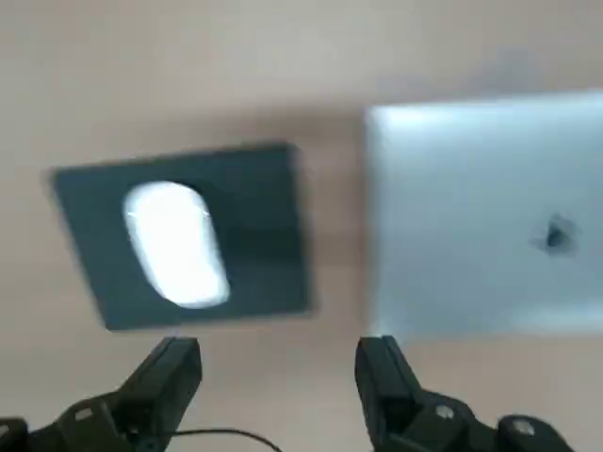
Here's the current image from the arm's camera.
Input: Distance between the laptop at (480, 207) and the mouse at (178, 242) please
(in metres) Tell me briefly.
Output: The laptop and the mouse are 0.249 m apart.
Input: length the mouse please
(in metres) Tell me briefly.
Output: The longest visible dimension of the mouse is 0.120 m.
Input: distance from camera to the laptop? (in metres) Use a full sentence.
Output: The estimated depth of the laptop from the camera is 0.297 m.
